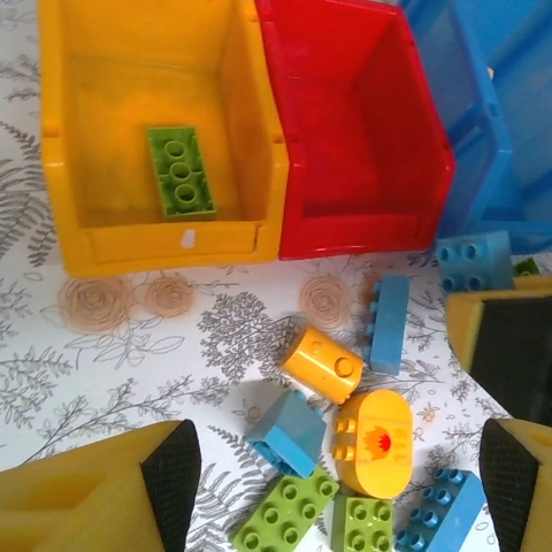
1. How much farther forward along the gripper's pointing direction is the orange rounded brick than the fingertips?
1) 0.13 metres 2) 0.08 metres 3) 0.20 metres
1)
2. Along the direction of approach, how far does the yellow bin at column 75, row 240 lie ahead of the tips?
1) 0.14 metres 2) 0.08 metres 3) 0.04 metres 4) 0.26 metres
1)
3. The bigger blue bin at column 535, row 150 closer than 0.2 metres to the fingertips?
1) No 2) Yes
1)
